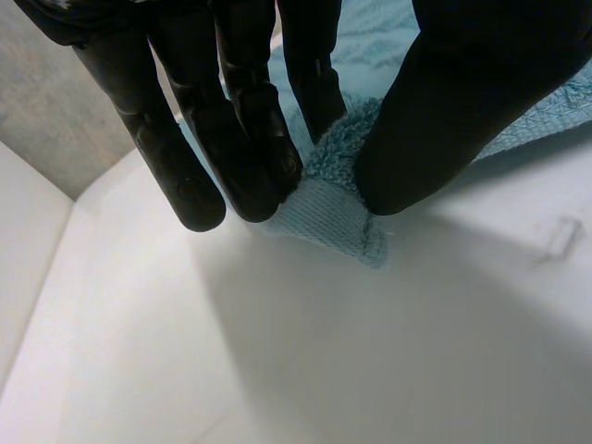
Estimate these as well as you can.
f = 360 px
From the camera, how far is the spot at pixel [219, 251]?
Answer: About 19.3 centimeters.
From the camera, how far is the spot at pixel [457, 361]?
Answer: About 8.9 centimeters.
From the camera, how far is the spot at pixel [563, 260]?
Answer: About 9.1 centimeters.
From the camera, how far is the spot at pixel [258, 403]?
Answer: About 11.4 centimeters.
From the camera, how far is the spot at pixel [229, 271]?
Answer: About 17.4 centimeters.
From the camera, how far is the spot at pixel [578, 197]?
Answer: About 10.0 centimeters.
